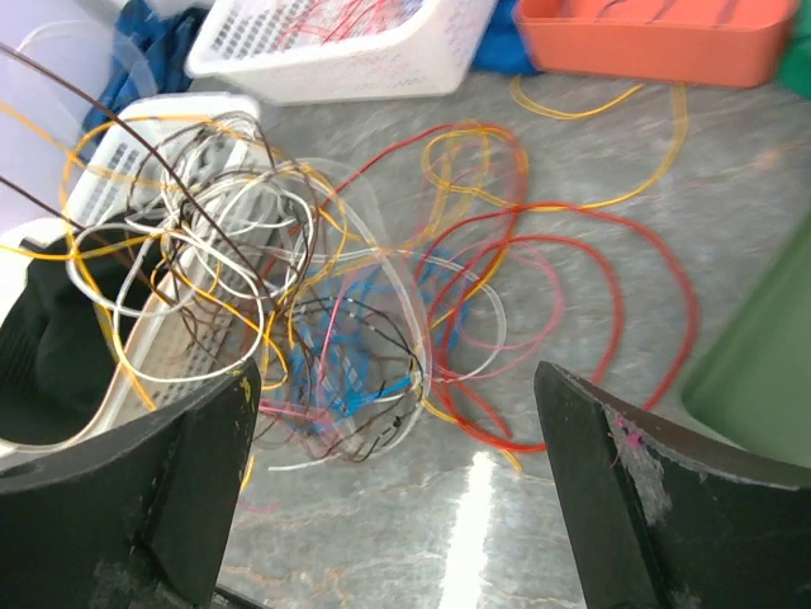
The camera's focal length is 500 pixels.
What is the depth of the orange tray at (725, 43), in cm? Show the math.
Physical span ≈ 17.7 cm
Edge pixels: (525, 43), (785, 43)
Apparent span = 785 − 525 = 260 px
Distance = focal length × physical span / apparent span = 500 × 17.7 / 260 = 34.0 cm
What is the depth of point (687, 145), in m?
0.353
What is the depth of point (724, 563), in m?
0.064
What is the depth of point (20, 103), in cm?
72.9
